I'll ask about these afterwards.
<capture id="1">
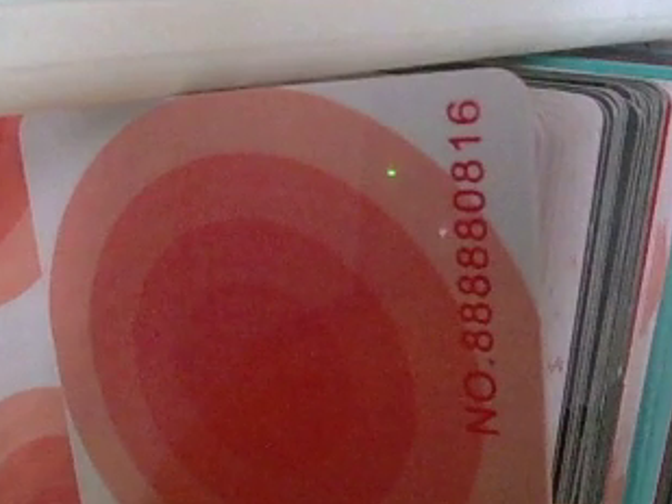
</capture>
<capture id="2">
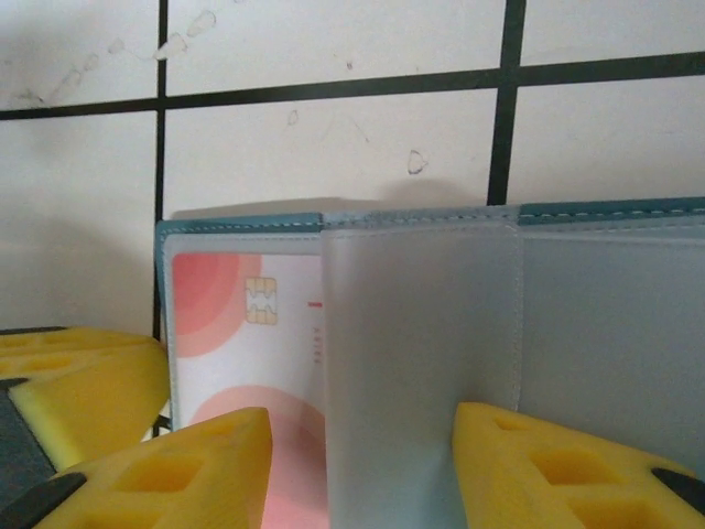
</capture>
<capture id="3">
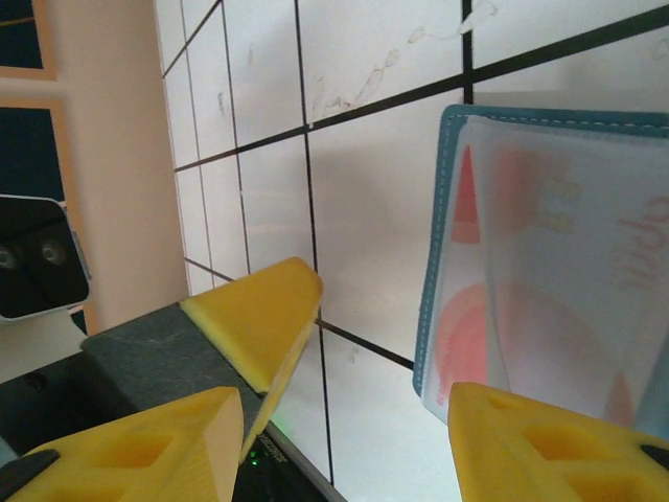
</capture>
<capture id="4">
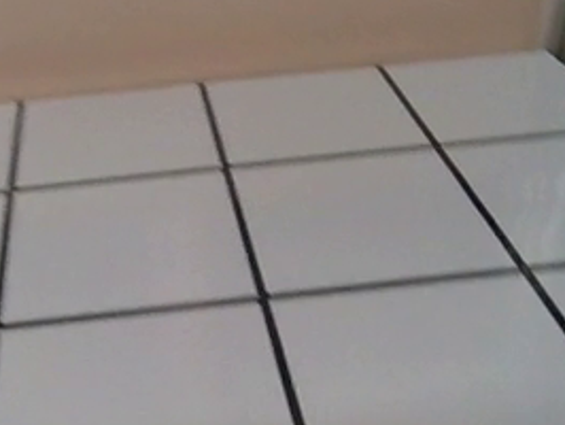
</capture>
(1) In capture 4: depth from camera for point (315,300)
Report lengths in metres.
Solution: 0.312
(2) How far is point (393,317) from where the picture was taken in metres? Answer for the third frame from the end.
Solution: 0.085
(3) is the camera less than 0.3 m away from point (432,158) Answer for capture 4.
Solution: No.
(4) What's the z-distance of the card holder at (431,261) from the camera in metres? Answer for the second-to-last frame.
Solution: 0.143
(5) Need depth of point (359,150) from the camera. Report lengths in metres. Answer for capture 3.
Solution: 0.170
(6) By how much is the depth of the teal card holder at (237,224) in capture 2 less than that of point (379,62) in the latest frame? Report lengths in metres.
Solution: 0.420
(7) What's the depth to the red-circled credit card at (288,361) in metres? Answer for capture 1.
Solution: 0.075
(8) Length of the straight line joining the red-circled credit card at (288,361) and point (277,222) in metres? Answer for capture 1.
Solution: 0.012
